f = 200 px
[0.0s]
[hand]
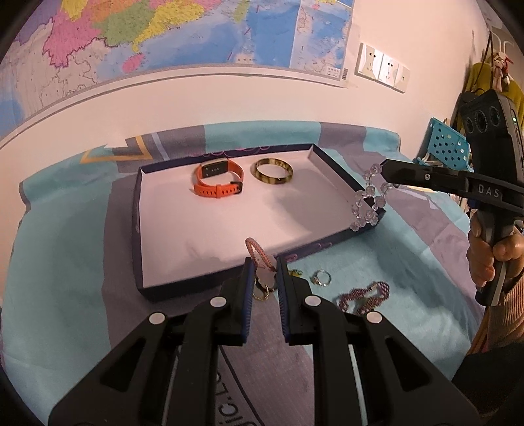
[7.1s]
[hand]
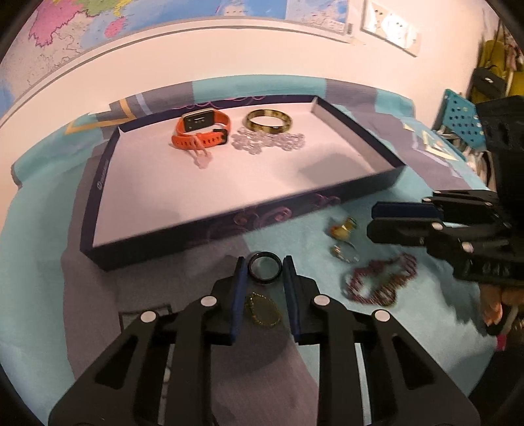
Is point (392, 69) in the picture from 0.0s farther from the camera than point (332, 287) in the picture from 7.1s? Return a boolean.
True

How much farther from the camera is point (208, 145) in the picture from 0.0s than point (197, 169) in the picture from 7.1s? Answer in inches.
6.1 in.

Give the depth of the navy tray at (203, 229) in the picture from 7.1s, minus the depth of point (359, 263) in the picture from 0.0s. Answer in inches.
-3.6 in.

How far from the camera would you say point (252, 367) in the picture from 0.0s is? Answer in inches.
~5.0 in.

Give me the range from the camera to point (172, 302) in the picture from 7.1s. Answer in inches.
~4.3 in.

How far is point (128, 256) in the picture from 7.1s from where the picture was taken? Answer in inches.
~4.4 in.

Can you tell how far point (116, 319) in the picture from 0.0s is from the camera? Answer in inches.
~5.1 in.

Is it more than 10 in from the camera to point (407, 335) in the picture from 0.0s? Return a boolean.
False

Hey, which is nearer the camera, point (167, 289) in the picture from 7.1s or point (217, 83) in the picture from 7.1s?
Point (167, 289) in the picture from 7.1s.

